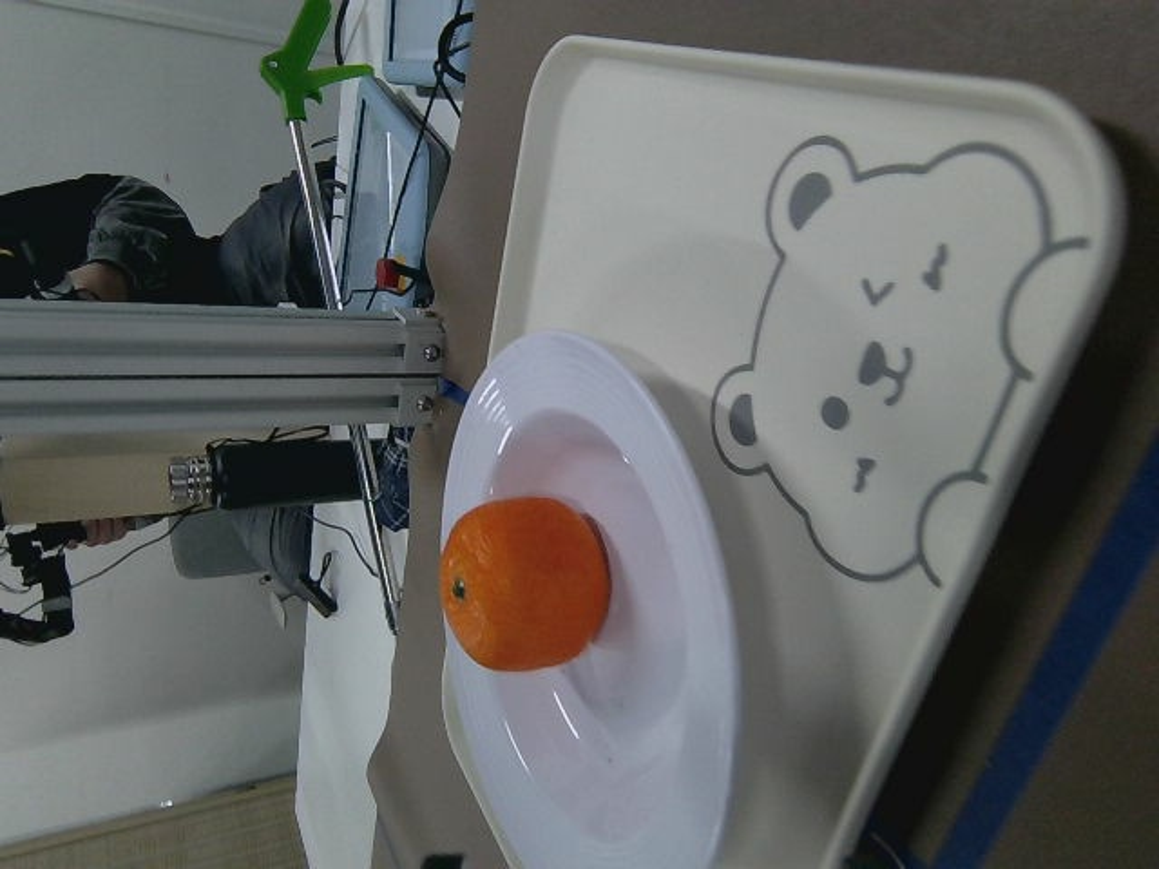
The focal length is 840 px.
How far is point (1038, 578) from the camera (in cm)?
18.6
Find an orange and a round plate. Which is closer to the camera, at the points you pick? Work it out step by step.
Orange: pixel (526, 583), depth ≈ 31.6 cm
Round plate: pixel (602, 752), depth ≈ 35.2 cm
Compare the depths: 31.6 < 35.2
Closer to the camera: orange
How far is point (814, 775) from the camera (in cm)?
24.6
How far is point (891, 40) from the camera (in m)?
0.215
